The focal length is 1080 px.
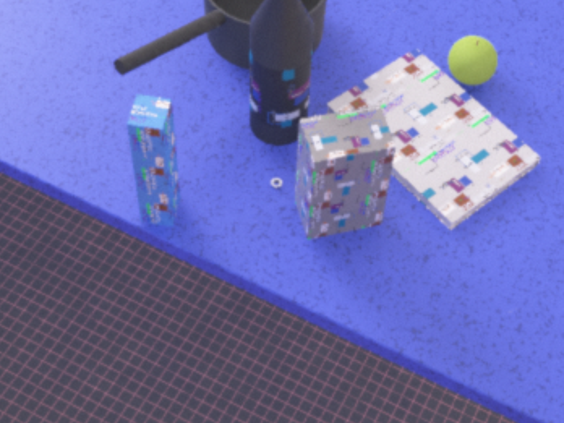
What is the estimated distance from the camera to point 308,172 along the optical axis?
1242mm

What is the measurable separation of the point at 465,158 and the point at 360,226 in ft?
0.568

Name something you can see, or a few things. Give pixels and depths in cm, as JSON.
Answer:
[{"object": "box", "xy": [154, 159], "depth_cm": 123.0}, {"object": "book", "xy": [441, 138], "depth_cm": 140.8}]

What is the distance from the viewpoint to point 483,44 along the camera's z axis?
1.441 metres

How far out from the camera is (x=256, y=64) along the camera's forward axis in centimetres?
130.0

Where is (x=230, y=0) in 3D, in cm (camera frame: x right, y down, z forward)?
(-7.3, -30.1, 155.0)

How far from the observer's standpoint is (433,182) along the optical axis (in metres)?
1.369

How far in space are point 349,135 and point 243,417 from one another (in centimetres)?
96.6

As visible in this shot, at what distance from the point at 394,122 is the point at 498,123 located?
140 mm

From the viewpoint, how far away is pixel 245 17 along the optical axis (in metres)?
1.533

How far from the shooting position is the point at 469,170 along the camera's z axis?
1381 mm

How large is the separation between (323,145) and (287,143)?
0.675ft

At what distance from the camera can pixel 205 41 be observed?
151.1 cm

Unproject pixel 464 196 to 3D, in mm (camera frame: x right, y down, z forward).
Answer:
(230, -18, 1358)

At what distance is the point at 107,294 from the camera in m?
2.190
